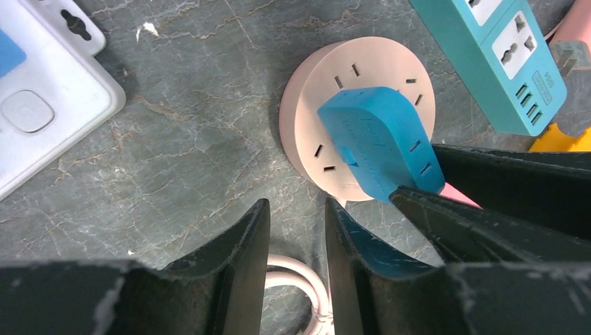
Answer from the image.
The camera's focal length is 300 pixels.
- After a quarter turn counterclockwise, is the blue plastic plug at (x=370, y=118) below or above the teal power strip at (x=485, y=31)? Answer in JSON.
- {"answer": "below"}
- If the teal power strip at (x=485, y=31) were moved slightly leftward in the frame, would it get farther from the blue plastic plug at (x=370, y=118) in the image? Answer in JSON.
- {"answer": "no"}
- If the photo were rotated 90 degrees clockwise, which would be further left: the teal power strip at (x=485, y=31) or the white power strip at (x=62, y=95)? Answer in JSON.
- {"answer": "the white power strip"}
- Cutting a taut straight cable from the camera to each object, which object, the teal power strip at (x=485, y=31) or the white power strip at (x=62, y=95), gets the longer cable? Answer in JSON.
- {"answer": "the teal power strip"}
